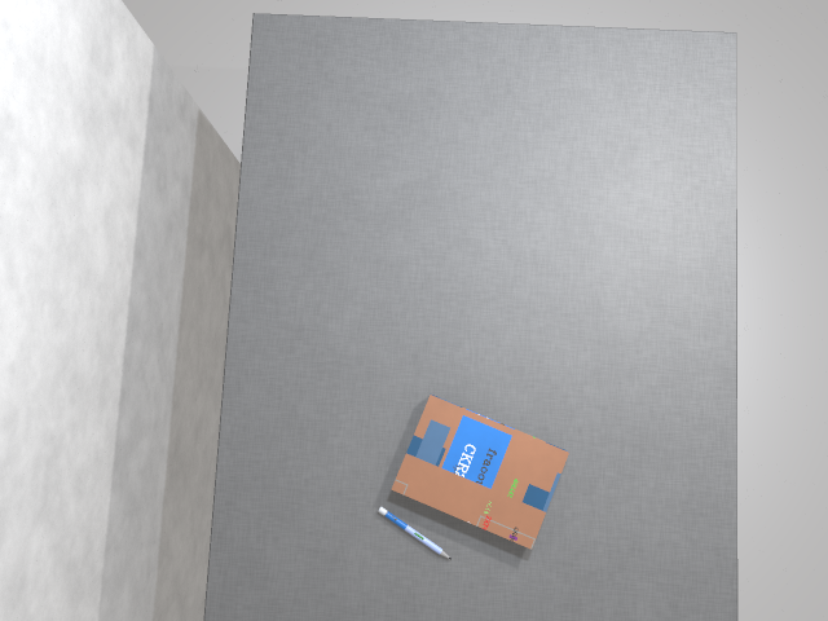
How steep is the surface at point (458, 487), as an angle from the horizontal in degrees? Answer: 0°
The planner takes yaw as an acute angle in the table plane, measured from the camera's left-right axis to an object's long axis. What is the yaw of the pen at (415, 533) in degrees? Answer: 34°
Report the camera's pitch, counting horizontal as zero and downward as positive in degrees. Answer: 82°
